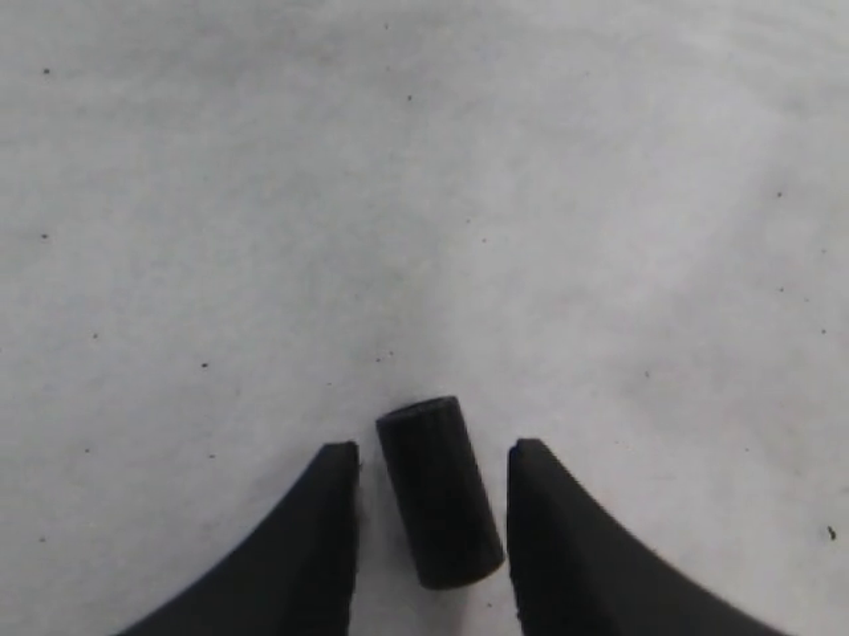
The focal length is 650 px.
The black sleeve less wide than 30mm? True or false? True.
Which is nearer to the camera, would you say: the black sleeve or the white cloth? Tell me briefly. The black sleeve, by the look of it.
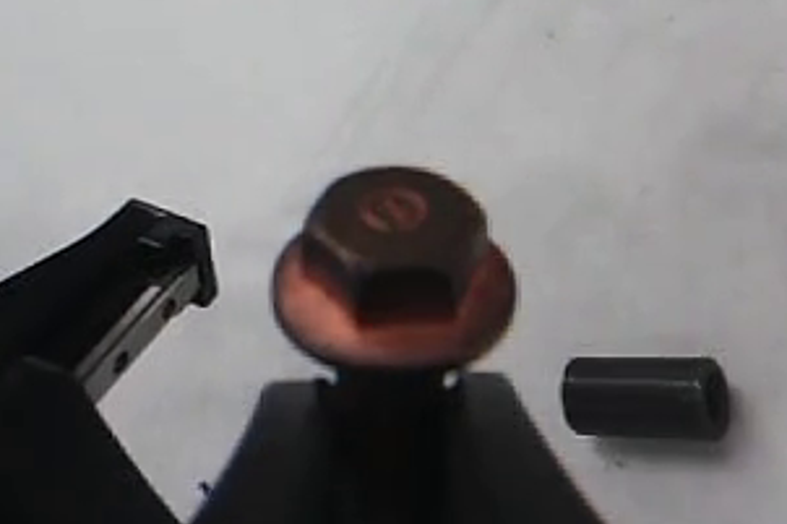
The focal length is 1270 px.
The loose sleeve less wide than 30mm? True or false? True.
